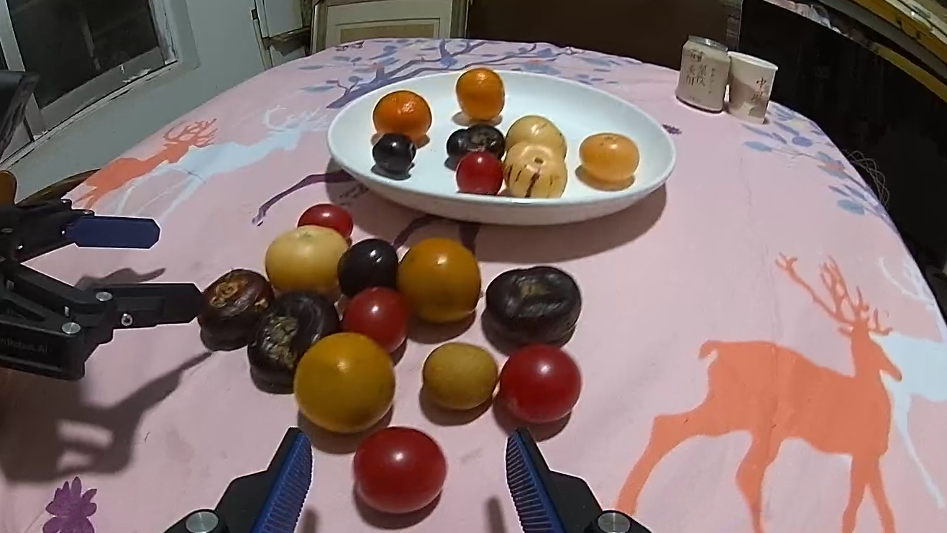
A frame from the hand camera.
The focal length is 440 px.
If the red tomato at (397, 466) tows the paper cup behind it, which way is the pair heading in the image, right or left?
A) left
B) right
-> A)
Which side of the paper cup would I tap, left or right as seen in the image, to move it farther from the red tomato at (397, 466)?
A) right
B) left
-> B)
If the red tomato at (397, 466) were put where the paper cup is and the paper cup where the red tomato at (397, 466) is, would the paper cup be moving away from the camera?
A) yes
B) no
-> B)
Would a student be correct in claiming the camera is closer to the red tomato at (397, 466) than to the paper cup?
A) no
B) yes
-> B)
